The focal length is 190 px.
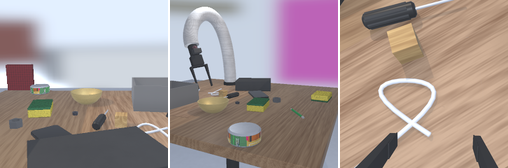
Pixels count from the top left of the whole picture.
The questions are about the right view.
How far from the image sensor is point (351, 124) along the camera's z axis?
0.749 ft

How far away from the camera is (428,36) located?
244 millimetres

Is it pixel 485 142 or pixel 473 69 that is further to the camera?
pixel 473 69

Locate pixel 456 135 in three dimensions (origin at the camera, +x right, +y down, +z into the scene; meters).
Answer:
(0.035, 0.055, 0.197)

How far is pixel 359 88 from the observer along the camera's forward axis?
9.50 inches

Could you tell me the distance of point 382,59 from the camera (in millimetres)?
248

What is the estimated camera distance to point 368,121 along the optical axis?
0.224 m

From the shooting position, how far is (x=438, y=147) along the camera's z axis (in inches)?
7.76

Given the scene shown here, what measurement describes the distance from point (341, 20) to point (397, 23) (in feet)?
0.286

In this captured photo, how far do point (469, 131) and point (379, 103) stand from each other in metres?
0.111

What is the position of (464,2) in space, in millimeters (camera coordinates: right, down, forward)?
(55, -112, 249)

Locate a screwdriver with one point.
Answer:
(393, 14)

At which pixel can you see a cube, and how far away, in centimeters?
(405, 43), 21.1 centimeters

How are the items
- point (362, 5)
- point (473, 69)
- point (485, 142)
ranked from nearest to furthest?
point (485, 142) < point (473, 69) < point (362, 5)

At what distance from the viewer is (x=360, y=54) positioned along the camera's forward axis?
25.8 centimetres

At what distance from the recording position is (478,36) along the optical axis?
0.228 metres

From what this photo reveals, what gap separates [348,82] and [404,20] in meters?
0.108

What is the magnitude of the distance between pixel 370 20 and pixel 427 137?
16.3cm

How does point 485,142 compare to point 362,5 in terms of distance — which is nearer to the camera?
point 485,142
